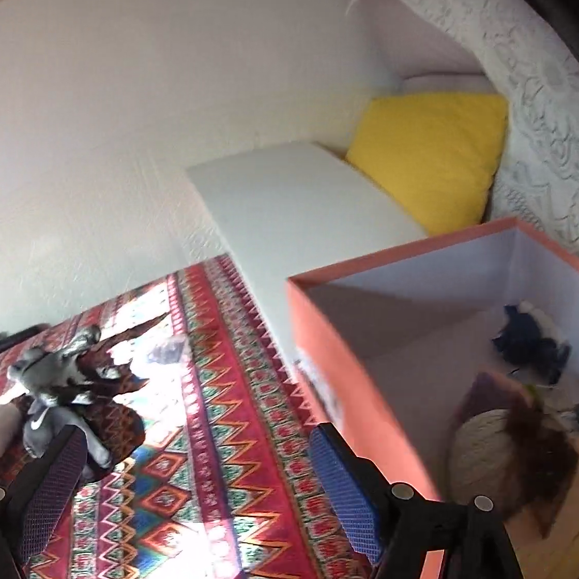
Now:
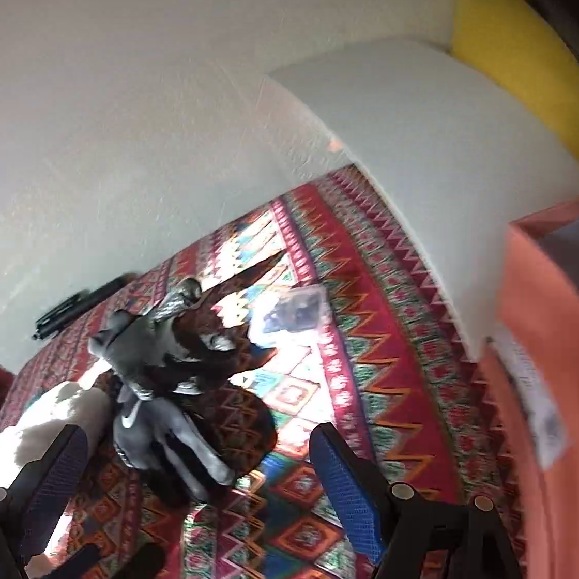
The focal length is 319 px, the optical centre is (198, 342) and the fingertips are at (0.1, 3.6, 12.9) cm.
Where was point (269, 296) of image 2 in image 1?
[150, 343]
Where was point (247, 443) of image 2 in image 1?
[123, 440]
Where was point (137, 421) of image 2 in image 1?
[43, 423]
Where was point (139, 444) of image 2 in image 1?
[43, 440]
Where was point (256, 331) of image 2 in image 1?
[137, 366]
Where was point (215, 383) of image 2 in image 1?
[103, 400]
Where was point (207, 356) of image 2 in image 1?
[99, 381]
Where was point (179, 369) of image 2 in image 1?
[78, 389]
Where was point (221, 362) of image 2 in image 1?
[109, 385]
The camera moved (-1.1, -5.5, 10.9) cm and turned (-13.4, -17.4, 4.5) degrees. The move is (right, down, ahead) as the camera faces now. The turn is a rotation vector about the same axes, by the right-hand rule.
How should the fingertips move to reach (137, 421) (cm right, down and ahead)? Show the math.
In image 1: (43, 423)
Lens distortion: too large to triangulate
Depth ≈ 30.6 cm
Right of the camera ≈ -6.1 cm
Down from the camera ≈ 7.8 cm
Offset = (right, down, depth) - fingertips = (-6.1, 7.8, 30.6) - (0.1, 3.6, 12.9) = (-6.2, 4.2, 17.7) cm
Would closing now pinch that exact spot? no
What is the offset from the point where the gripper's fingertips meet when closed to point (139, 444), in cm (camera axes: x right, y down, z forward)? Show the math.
In image 1: (43, 440)
Lens distortion: too large to triangulate
Depth ≈ 29.5 cm
Right of the camera ≈ -5.8 cm
Down from the camera ≈ 10.0 cm
Offset = (right, down, depth) - fingertips = (-5.8, 10.0, 29.5) - (0.1, 3.6, 12.9) = (-5.9, 6.4, 16.6) cm
Would closing now pinch that exact spot? no
